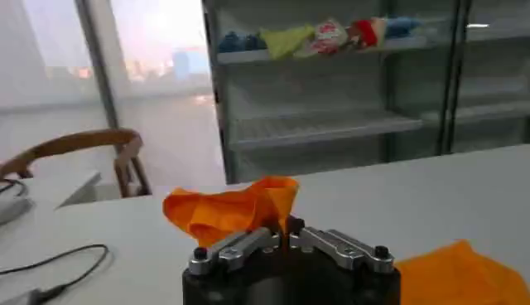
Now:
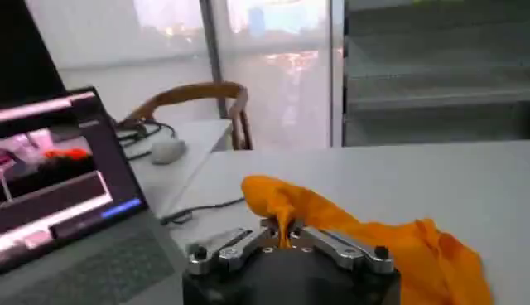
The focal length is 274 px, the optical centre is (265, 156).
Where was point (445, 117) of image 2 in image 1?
[326, 150]
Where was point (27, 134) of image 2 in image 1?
out of view
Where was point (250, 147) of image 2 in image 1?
[148, 192]
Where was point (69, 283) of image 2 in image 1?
out of view
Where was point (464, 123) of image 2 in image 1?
[342, 155]
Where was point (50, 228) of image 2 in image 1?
out of view
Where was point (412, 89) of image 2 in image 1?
[290, 128]
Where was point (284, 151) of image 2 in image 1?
[136, 199]
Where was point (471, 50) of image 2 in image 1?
[336, 94]
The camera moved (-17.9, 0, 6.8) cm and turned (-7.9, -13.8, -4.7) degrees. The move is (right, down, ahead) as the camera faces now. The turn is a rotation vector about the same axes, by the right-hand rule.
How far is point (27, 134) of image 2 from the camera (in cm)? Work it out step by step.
Same point in image 1: out of view, so can't triangulate
Depth ~ 39.4 cm
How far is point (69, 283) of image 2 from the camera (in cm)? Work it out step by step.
Same point in image 1: out of view, so can't triangulate
Depth ~ 30.3 cm
